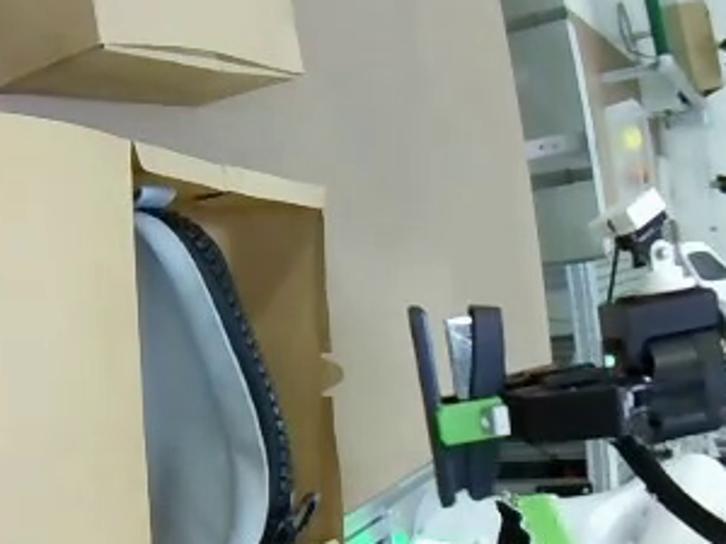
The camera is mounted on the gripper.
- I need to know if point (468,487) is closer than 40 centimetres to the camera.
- no
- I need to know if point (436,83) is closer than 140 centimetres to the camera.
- yes
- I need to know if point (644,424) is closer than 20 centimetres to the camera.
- no
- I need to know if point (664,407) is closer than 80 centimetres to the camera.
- yes
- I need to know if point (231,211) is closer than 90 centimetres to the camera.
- yes
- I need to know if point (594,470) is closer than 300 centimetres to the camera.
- yes
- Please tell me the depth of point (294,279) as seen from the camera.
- 57.7 centimetres
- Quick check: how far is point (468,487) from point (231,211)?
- 23.4 centimetres
